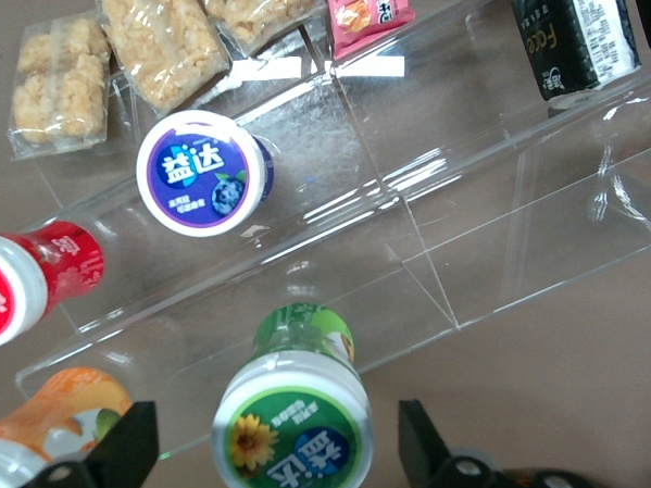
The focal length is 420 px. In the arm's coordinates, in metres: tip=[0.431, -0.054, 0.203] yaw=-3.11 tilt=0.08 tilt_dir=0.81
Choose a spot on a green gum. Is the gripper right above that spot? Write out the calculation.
Green gum: at (291, 432)
Where the gripper would land: (281, 405)
Error right in the picture ≈ 0.006 m
Error up in the picture ≈ 0.001 m
Picture right, in the arm's axes = (cos(yaw), sin(yaw)) = (cos(-3.11), sin(-3.11)) = (-1.000, -0.032)
Picture up, in the arm's axes = (-sin(yaw), cos(yaw)) = (0.032, -1.000)
Move = error right × picture right + error up × picture up = 0.006 × (-1.000, -0.032) + 0.001 × (0.032, -1.000) = (-0.006, -0.001) m
New position = tip + move = (0.431, -0.054) + (-0.006, -0.001) = (0.425, -0.055) m
Length of the move = √((-0.006)² + (-0.001)²) = 0.006 m
Lined up (within 0.02 m)? 0.006 < 0.02, so yes
